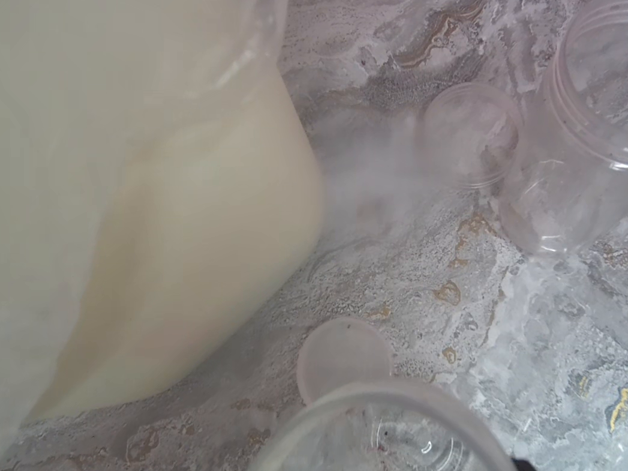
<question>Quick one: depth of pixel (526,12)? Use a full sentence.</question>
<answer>The camera sees pixel (526,12) at a depth of 27.4 cm.</answer>
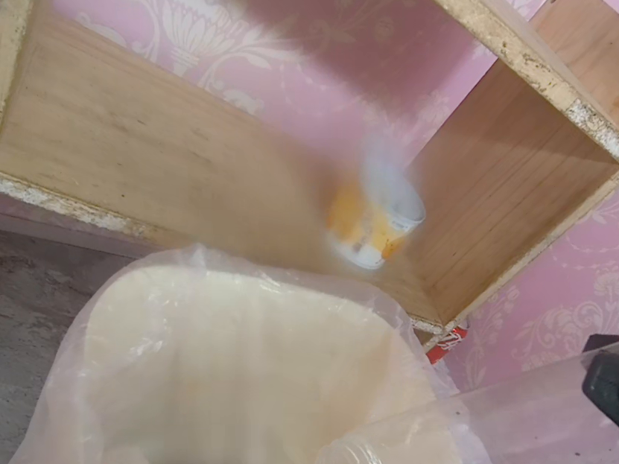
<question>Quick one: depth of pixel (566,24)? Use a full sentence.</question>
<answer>The camera sees pixel (566,24) at a depth of 45.9 cm.</answer>
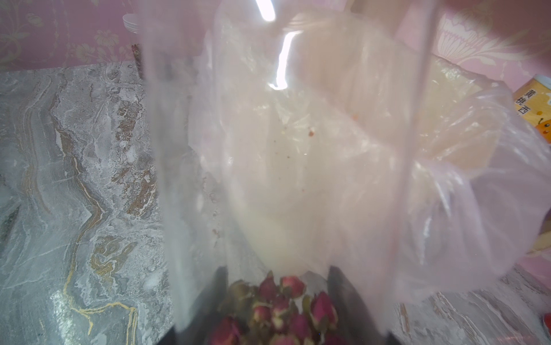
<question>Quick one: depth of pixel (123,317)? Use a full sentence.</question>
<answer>The camera sees pixel (123,317) at a depth of 22.6 cm.</answer>
